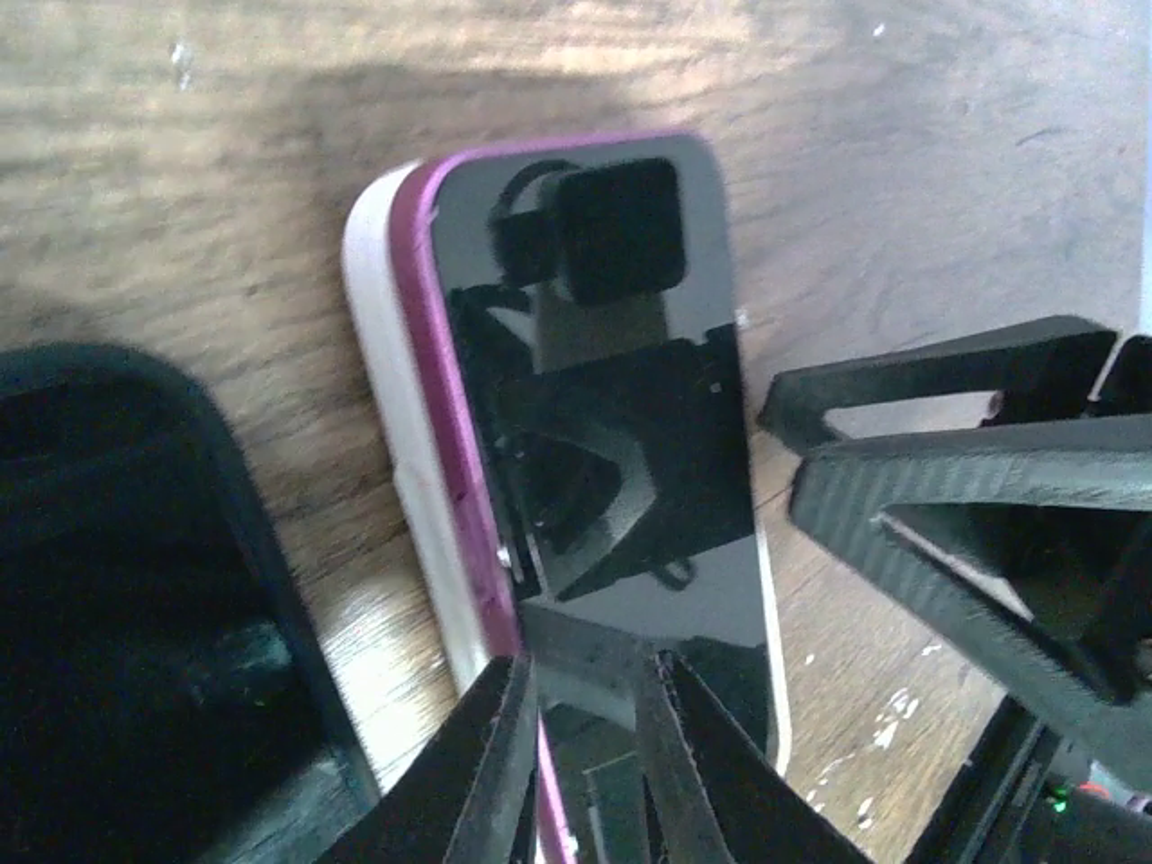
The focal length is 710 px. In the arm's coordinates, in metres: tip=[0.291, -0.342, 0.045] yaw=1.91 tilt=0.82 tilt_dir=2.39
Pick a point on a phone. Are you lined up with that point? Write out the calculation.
Phone: at (542, 283)
Going straight down, the gripper lands at: (479, 644)
Offset right in the image: about 0.003 m
Offset up in the image: about 0.056 m
Image right, in the arm's axes = (cos(yaw), sin(yaw)) = (cos(1.91), sin(1.91)) = (-0.333, 0.943)
Image up, in the arm's axes = (-sin(yaw), cos(yaw)) = (-0.943, -0.333)
Move = offset right * image right + offset up * image up = 0.003 * (-0.333, 0.943) + 0.056 * (-0.943, -0.333) = (-0.054, -0.016) m
Goal = tip + move = (0.291, -0.342) + (-0.054, -0.016) = (0.237, -0.358) m
Distance to move = sqrt((-0.054)^2 + (-0.016)^2) = 0.056 m
Lined up (within 0.02 m)? 0.056 >= 0.02, so no
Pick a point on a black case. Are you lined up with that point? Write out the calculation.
Black case: at (177, 728)
Going straight down, the gripper lands at: (479, 644)
Offset right in the image: about -0.045 m
Offset up in the image: about 0.003 m
Image right, in the arm's axes = (cos(yaw), sin(yaw)) = (cos(1.91), sin(1.91)) = (-0.333, 0.943)
Image up, in the arm's axes = (-sin(yaw), cos(yaw)) = (-0.943, -0.333)
Move = offset right * image right + offset up * image up = -0.045 * (-0.333, 0.943) + 0.003 * (-0.943, -0.333) = (0.012, -0.043) m
Goal = tip + move = (0.291, -0.342) + (0.012, -0.043) = (0.303, -0.385) m
Distance to move = sqrt(0.012^2 + (-0.043)^2) = 0.045 m
Lined up (within 0.02 m)? 0.045 >= 0.02, so no
